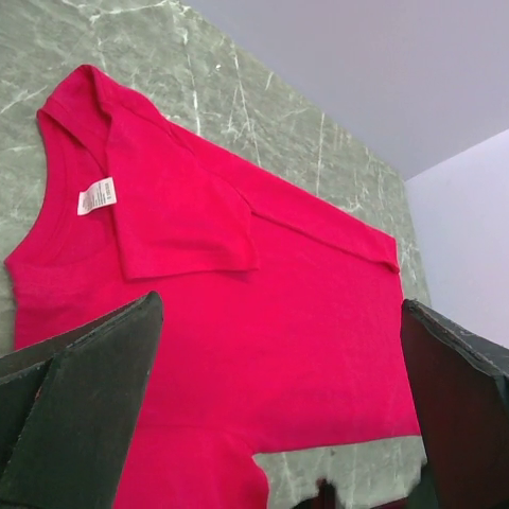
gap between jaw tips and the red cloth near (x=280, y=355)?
around 370 mm

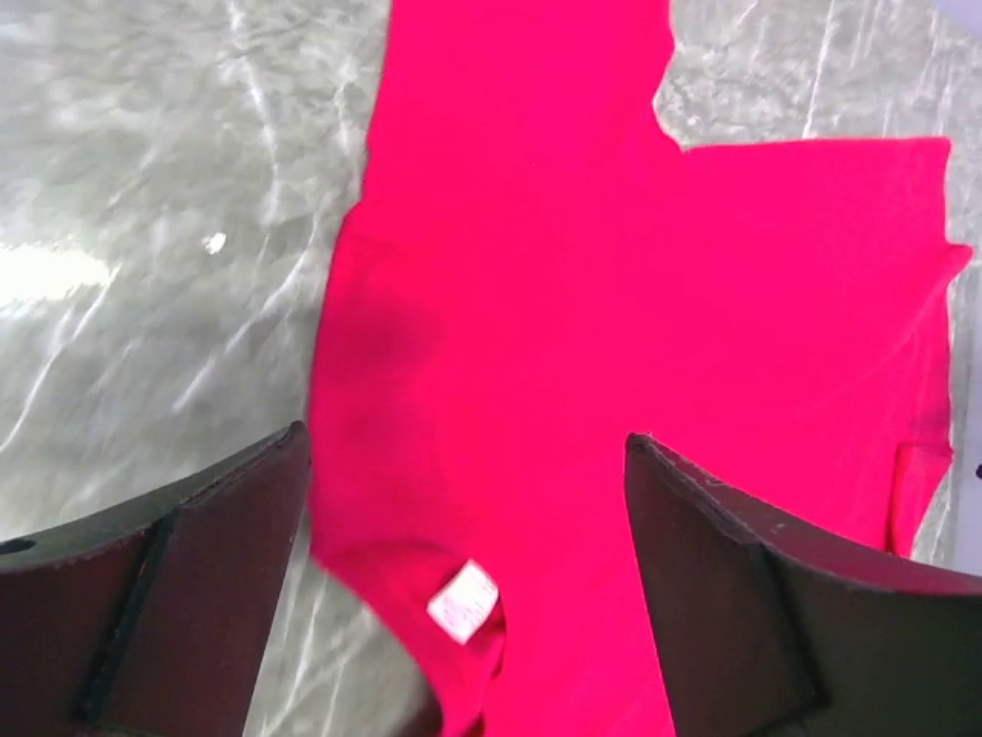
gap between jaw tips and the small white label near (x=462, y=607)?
around 178 mm

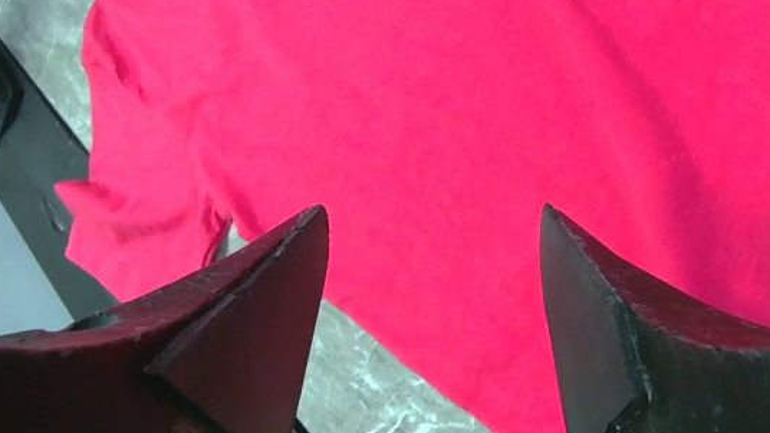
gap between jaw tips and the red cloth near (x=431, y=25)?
around 162 mm

